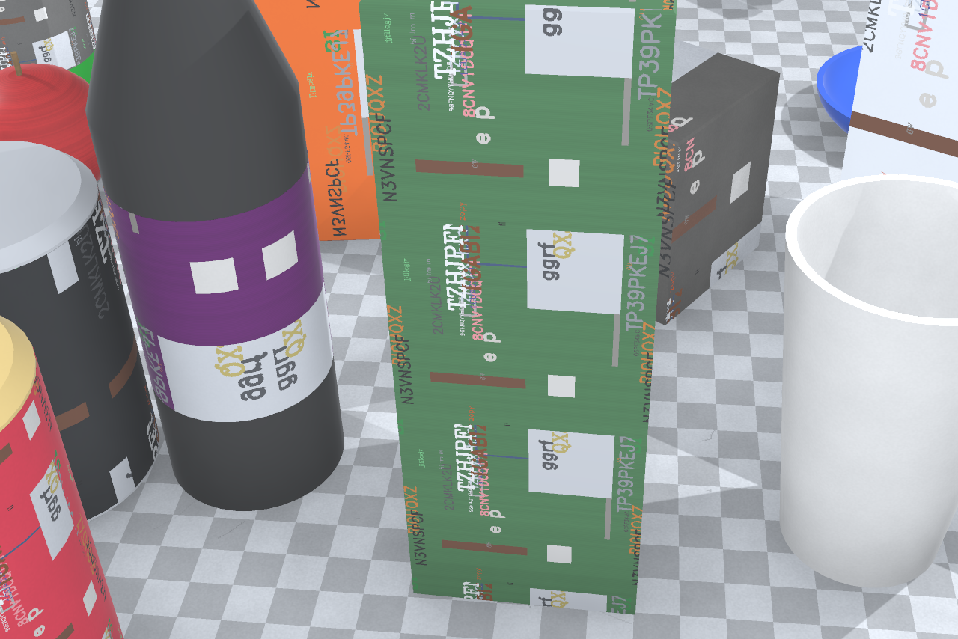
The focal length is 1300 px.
> Calculate the distance from pixel (537, 561) to the cup at pixel (870, 378). Give it in centimetres.
Straight-line distance, pixel (537, 561) to the cup at pixel (870, 378): 11.0 centimetres.
> Measure the straight-line distance from pixel (69, 435) to pixel (660, 31). Give it in centimetres.
The segment joining pixel (69, 435) and pixel (660, 31) has a length of 23.0 centimetres.
> Compute the norm of the vector from pixel (185, 202) to pixel (692, 129). Give it in centimetres.
From pixel (185, 202) to pixel (692, 129) it is 19.0 centimetres.
> Along the camera's optical axis, how much farther is pixel (692, 129) than the cup at pixel (870, 378)? Give it in centimetres.
Relative to the cup at pixel (870, 378), pixel (692, 129) is further back by 11.8 centimetres.
